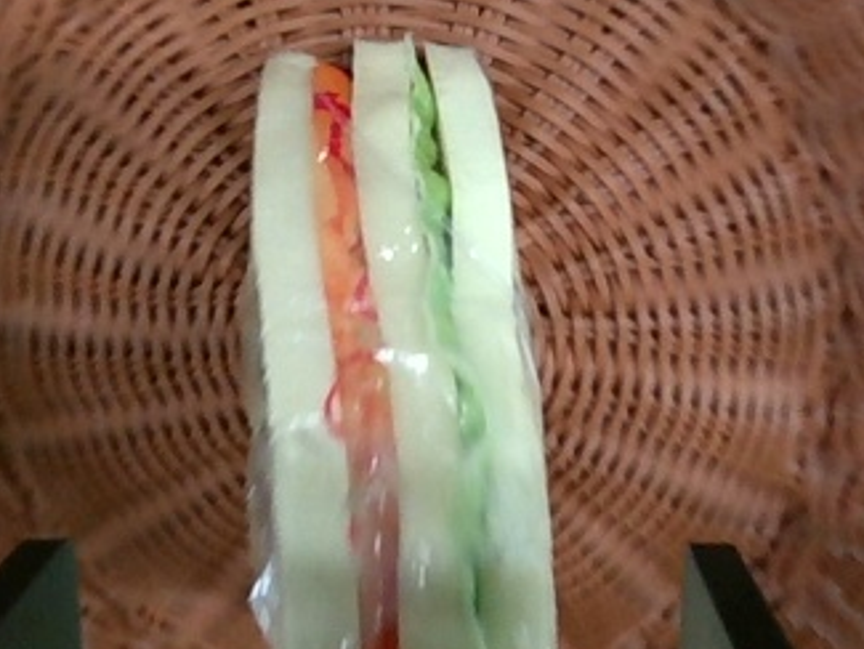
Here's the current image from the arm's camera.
Is the gripper located right or left of the round reddish-brown basket at pixel (809, 214) in the camera view?
left
Should the gripper move down or up in the image if it needs to back off from the round reddish-brown basket at pixel (809, 214)?
down
From the gripper's point of view, is the sandwich at most 3.5 cm off center from its aim line? True or false?
true
